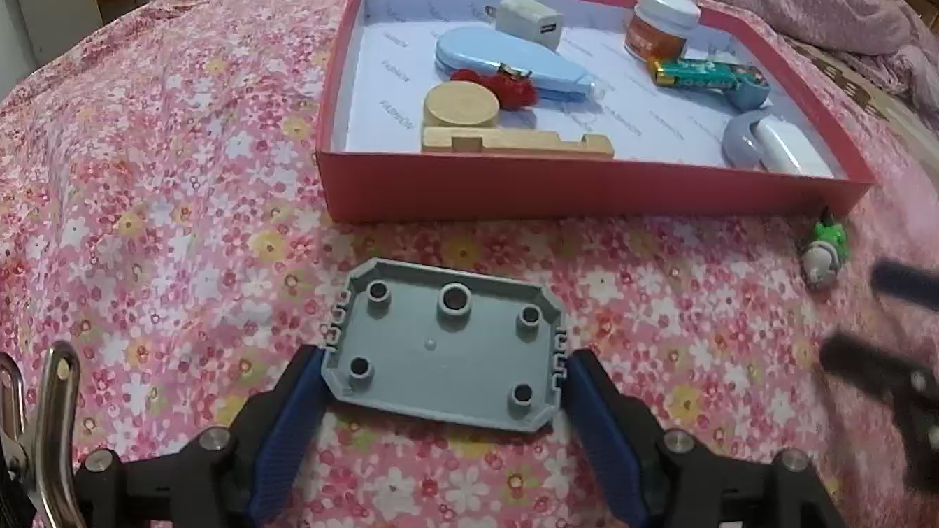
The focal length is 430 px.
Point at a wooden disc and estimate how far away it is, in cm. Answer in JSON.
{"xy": [454, 104], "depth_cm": 16.7}
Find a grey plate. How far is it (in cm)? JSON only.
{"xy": [419, 340], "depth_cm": 12.1}
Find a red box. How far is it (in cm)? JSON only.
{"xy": [365, 186], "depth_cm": 13.0}
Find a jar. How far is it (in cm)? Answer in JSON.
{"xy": [664, 15], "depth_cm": 19.7}
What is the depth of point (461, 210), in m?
0.14
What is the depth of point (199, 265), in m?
0.13
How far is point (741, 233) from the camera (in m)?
0.15
